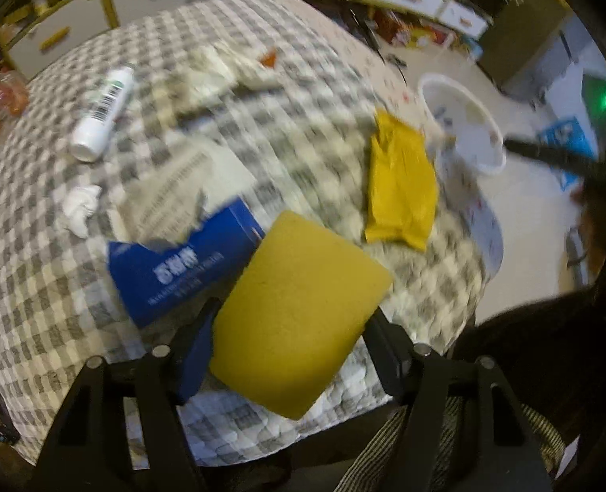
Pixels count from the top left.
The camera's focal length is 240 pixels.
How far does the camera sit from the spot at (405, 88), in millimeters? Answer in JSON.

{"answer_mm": 243}

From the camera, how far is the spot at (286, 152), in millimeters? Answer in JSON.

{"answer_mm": 180}

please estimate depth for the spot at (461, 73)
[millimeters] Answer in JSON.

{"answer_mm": 890}

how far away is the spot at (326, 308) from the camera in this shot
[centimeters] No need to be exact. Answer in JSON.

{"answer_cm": 10}

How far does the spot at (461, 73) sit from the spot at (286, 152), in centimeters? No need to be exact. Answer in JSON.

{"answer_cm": 147}

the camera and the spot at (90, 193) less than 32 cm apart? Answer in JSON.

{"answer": true}

